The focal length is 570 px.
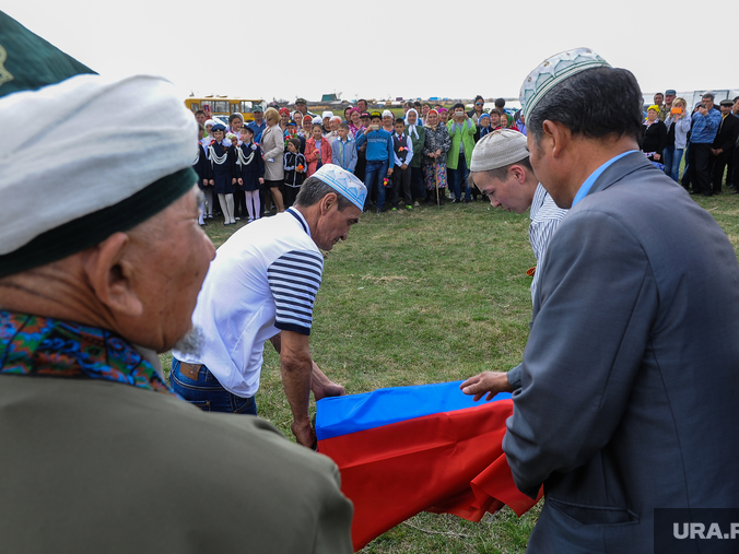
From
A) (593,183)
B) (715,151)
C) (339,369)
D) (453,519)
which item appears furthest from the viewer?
(715,151)

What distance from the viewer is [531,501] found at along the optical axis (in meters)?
2.32

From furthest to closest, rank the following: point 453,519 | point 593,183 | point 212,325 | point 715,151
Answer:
point 715,151 → point 453,519 → point 212,325 → point 593,183

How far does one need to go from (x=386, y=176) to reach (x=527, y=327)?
8.63 metres

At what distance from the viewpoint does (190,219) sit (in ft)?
3.12

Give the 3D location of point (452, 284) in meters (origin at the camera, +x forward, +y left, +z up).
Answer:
(8.25, -1.20, -0.11)

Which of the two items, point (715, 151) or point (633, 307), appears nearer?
point (633, 307)

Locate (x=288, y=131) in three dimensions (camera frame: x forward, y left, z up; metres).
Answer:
(13.59, 1.96, 3.50)

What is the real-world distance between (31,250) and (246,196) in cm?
1280

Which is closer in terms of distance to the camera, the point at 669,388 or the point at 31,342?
the point at 31,342

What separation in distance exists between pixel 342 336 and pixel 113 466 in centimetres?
572

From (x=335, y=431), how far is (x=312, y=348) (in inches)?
139

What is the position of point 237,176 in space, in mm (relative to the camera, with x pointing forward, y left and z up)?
(13271, 3099, 2366)

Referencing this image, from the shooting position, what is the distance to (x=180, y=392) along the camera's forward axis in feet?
8.76

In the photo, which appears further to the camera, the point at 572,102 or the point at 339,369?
the point at 339,369

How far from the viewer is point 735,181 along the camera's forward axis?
15198 millimetres

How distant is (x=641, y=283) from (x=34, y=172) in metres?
1.27

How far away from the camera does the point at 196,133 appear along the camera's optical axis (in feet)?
3.04

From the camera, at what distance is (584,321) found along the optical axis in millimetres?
1390

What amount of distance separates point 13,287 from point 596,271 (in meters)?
1.21

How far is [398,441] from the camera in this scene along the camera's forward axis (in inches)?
102

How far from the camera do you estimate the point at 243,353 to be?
8.31 feet

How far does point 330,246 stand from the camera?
301 centimetres
